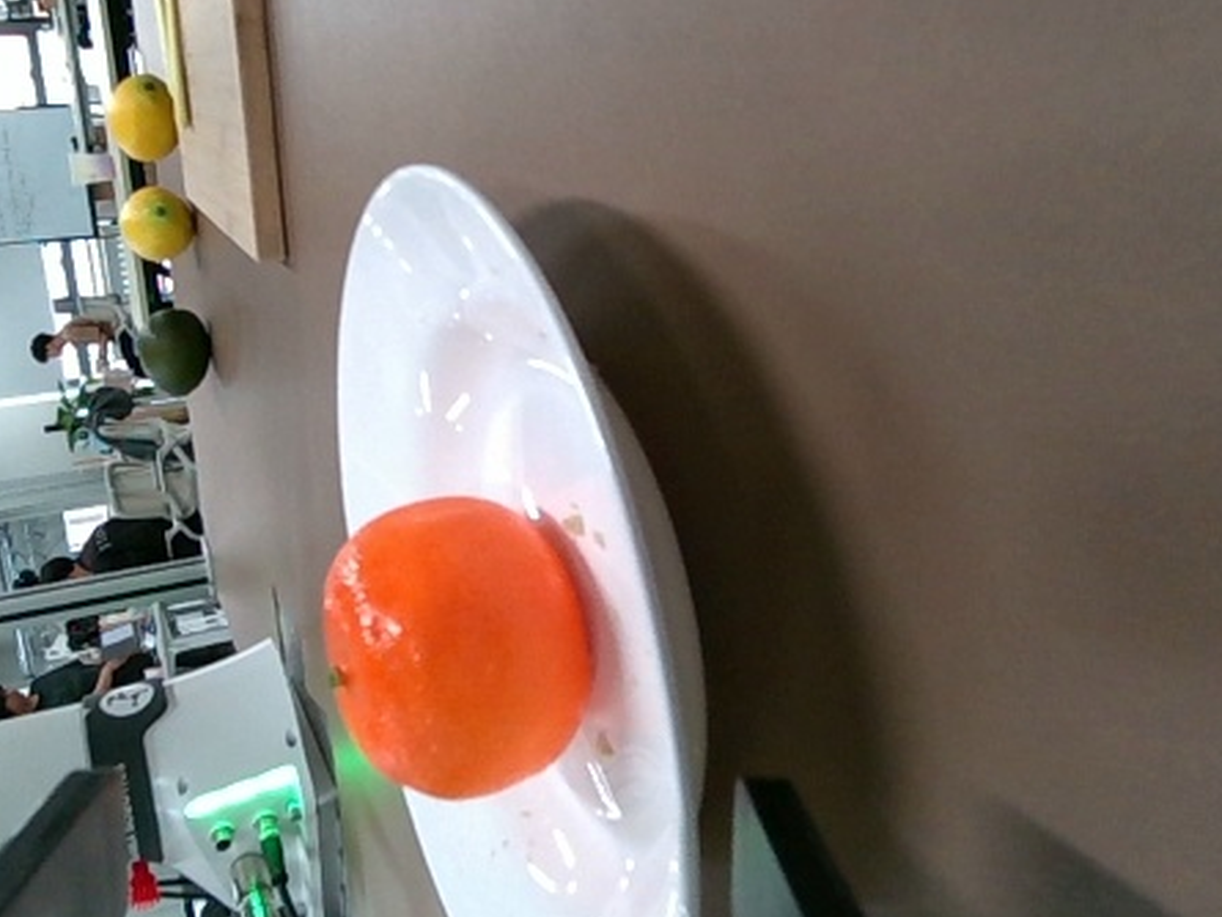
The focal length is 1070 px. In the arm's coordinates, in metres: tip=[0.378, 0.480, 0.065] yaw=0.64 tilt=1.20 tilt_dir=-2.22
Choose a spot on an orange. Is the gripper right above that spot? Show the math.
Orange: at (457, 632)
Going straight down, the gripper lands at: (811, 692)
Gap right in the image ≈ -0.064 m
Gap up in the image ≈ -0.014 m, after correcting for the viewing angle (in raw pixels, the point is above the landing spot)
Image right, in the arm's axes = (cos(yaw), sin(yaw)) = (cos(0.64), sin(0.64)) = (0.802, 0.597)
Image up, in the arm's axes = (-sin(yaw), cos(yaw)) = (-0.597, 0.802)
Move = gap right × image right + gap up × image up = -0.064 × (0.802, 0.597) + (-0.014) × (-0.597, 0.802) = (-0.043, -0.049) m
Target = tip + move = (0.378, 0.480) + (-0.043, -0.049) = (0.335, 0.431) m
Length of the move = √((-0.043)² + (-0.049)²) = 0.065 m
Lined up (within 0.02 m)? 0.065 ≥ 0.02, so no
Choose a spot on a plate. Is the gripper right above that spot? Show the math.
Plate: at (468, 391)
Going straight down, the gripper lands at: (811, 692)
Gap right in the image ≈ -0.132 m
Gap up in the image ≈ 0.016 m
Image right, in the arm's axes = (cos(yaw), sin(yaw)) = (cos(0.64), sin(0.64)) = (0.802, 0.597)
Image up, in the arm's axes = (-sin(yaw), cos(yaw)) = (-0.597, 0.802)
Move = gap right × image right + gap up × image up = -0.132 × (0.802, 0.597) + 0.016 × (-0.597, 0.802) = (-0.115, -0.066) m
Target = tip + move = (0.378, 0.480) + (-0.115, -0.066) = (0.263, 0.414) m
Length of the move = √((-0.115)² + (-0.066)²) = 0.133 m
Lined up (within 0.02 m)? 0.133 ≥ 0.02, so no
